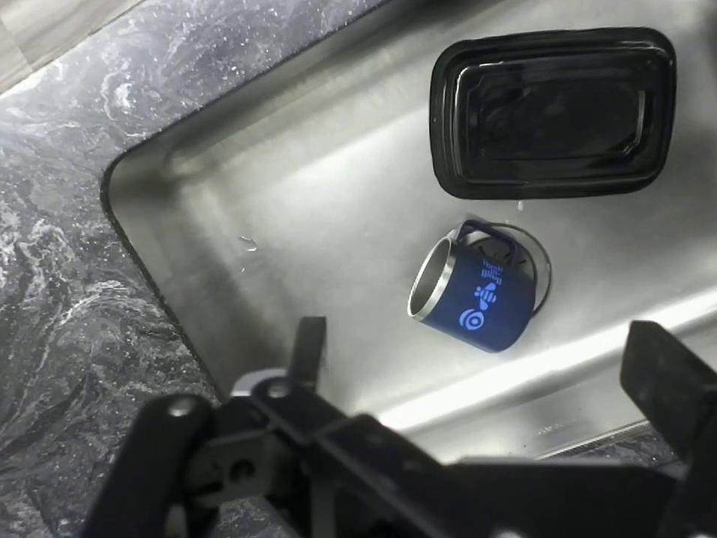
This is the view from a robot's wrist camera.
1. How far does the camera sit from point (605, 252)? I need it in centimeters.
It's roughly 56 cm from the lens.
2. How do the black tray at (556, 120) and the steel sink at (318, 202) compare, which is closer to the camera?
That would be the black tray.
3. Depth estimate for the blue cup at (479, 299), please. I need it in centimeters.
Approximately 51 cm.
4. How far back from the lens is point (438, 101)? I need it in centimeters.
52 cm, roughly.
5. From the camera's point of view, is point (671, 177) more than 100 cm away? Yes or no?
No
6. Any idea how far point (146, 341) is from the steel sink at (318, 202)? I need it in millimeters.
That's roughly 214 mm.
